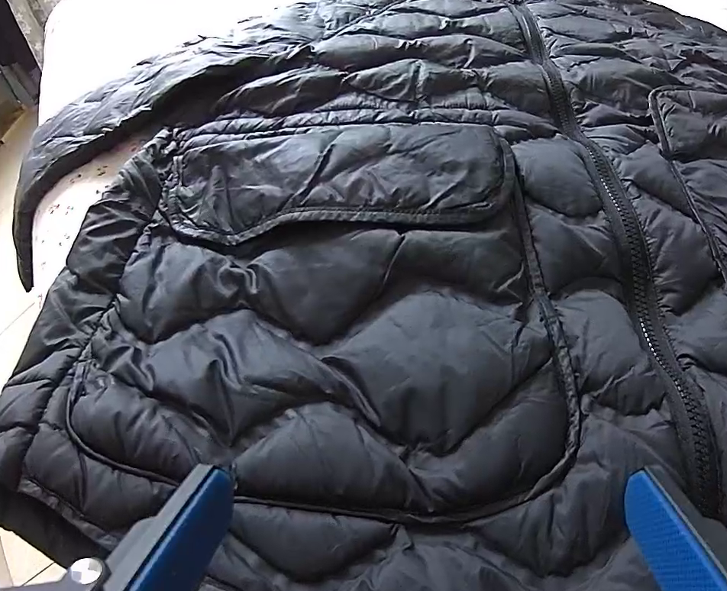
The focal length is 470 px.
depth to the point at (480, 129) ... 24.6 cm
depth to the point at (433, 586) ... 13.1 cm
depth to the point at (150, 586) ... 6.7 cm
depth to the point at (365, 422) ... 17.4 cm
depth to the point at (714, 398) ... 15.0 cm
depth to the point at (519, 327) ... 18.4 cm
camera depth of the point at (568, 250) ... 20.4 cm
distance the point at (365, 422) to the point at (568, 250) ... 12.1 cm
